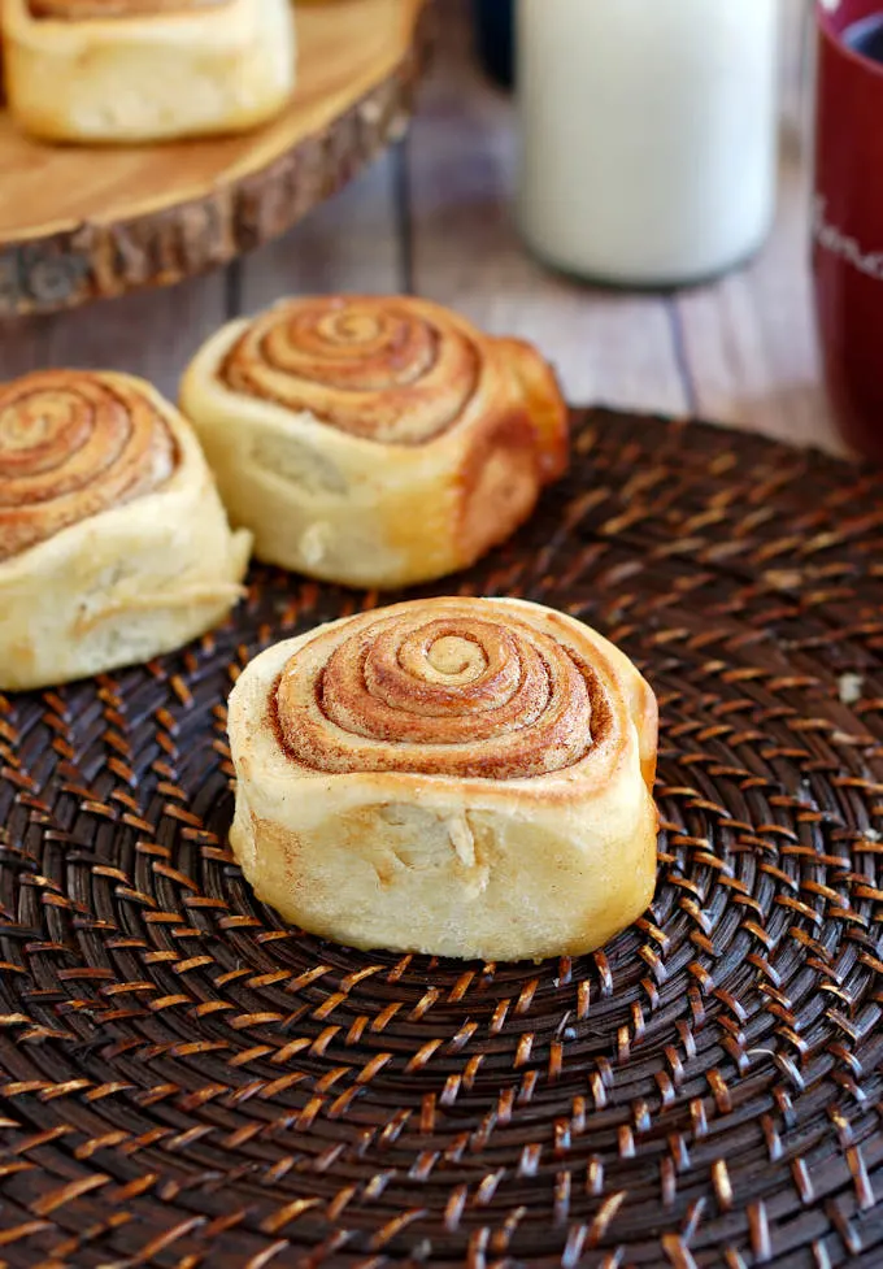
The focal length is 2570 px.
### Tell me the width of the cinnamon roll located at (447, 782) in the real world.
0.072 metres.

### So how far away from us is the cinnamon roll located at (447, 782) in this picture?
0.424 metres.

